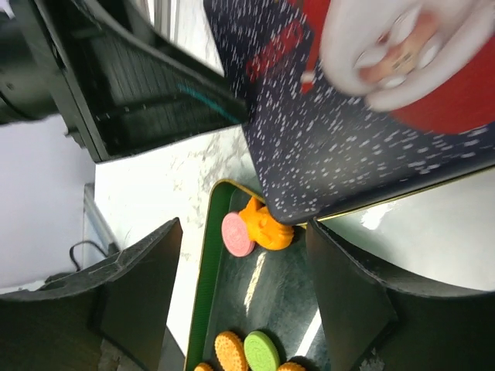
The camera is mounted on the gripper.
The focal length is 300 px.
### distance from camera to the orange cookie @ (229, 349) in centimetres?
32.3 centimeters

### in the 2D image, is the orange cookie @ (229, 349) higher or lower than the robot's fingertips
lower

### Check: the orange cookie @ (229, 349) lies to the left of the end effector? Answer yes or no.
yes

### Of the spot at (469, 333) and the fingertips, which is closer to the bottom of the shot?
the spot at (469, 333)

